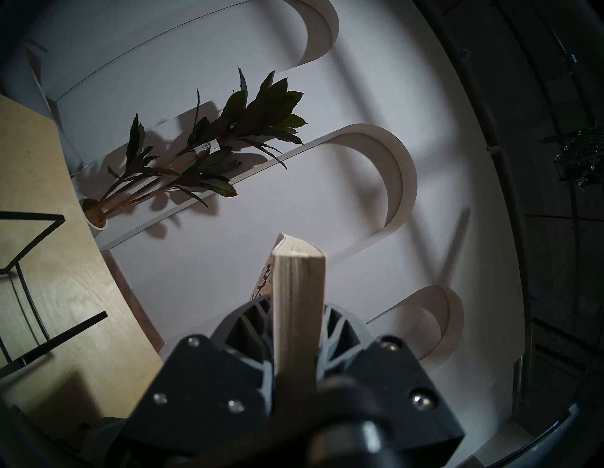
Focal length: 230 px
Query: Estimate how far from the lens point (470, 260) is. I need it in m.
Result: Looks like 1.718 meters.
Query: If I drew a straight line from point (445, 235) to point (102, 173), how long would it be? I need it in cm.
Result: I get 239.5 centimeters.
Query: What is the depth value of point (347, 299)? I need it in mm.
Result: Somewhere near 1560 millimeters.
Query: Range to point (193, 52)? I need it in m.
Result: It's 1.423 meters away.
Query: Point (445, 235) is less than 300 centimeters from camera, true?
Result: Yep.
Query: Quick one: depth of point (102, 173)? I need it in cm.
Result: Depth: 123.6 centimeters.
